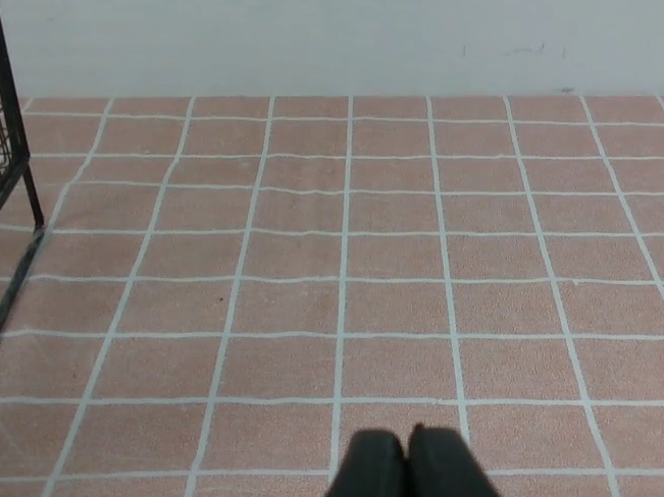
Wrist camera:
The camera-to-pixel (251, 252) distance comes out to 45 cm.
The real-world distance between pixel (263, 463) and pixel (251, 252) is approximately 14 cm.
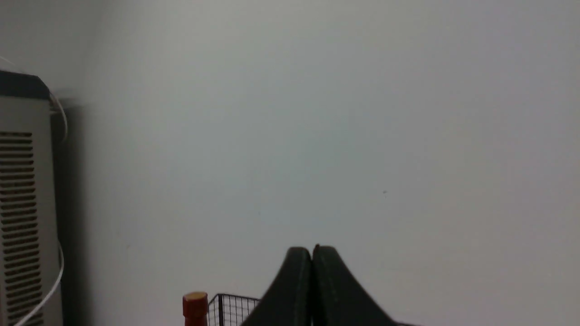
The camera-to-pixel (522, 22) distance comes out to 48 cm.
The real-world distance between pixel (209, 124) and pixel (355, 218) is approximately 30 cm.
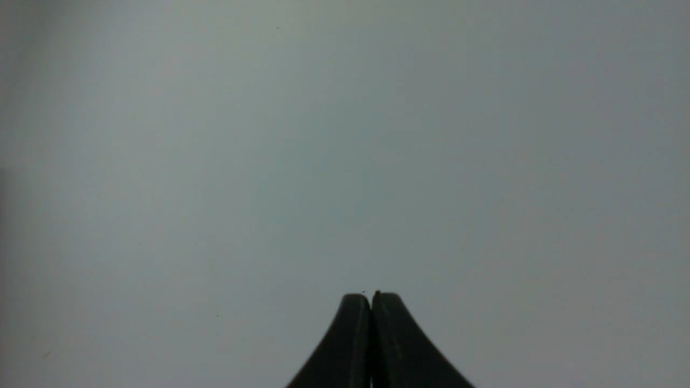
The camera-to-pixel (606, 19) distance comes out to 30 cm.
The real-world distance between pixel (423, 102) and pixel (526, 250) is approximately 11 cm.
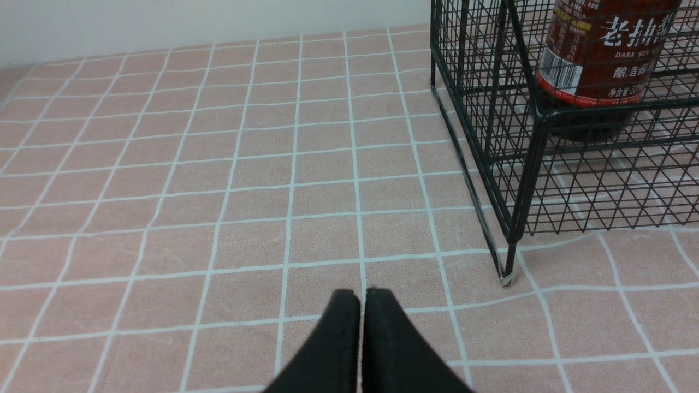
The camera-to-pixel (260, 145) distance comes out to 41 cm.
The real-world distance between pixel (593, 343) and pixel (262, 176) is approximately 25 cm.
